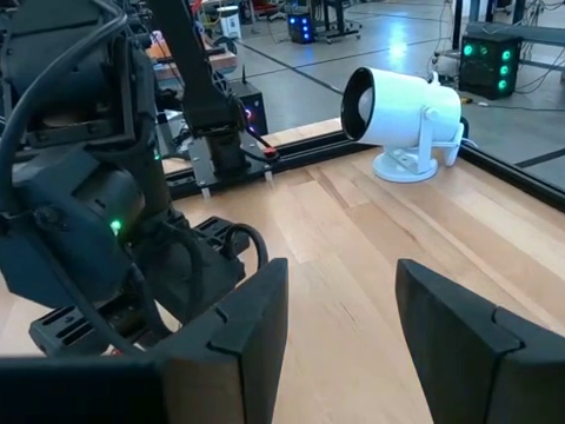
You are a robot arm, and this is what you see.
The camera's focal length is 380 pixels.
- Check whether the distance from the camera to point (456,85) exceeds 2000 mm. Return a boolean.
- true
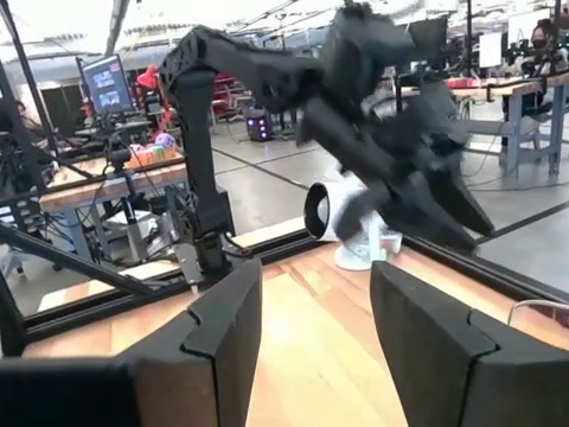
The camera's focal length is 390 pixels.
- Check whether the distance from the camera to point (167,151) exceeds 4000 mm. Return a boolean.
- false
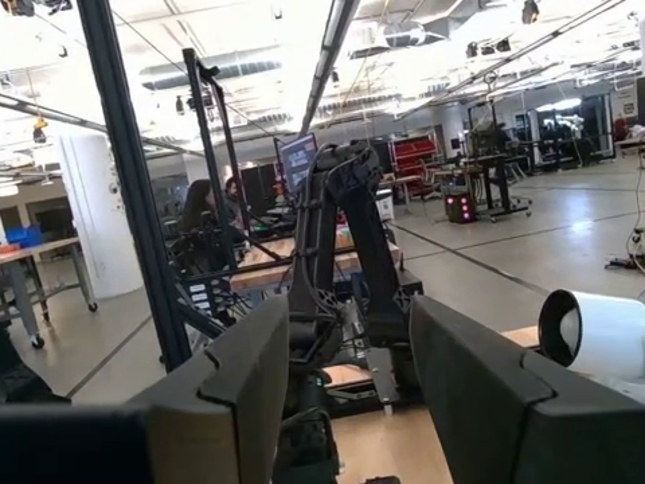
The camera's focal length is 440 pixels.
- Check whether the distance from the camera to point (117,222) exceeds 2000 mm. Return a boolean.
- true
